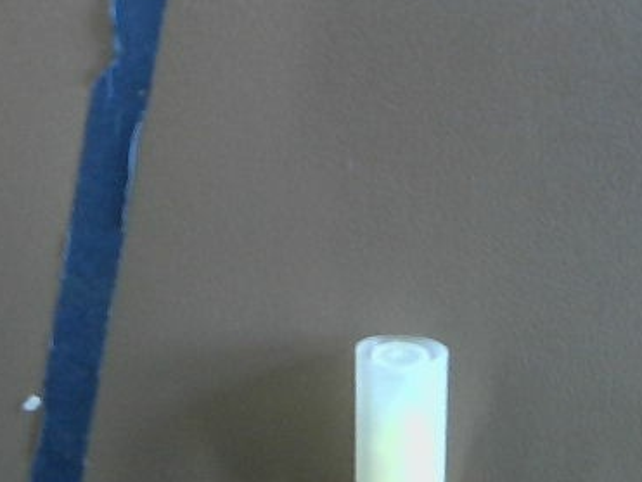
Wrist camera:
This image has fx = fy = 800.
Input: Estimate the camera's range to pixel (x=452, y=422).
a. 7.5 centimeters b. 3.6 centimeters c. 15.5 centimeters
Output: c
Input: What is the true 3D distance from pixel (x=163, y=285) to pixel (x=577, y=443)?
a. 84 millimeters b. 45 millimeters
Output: a
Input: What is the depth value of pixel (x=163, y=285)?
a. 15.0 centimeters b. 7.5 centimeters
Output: a
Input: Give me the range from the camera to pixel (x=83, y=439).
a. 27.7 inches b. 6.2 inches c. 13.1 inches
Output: b
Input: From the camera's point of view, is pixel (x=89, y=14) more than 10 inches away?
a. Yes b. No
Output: b
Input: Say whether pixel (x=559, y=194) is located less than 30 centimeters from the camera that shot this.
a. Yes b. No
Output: a
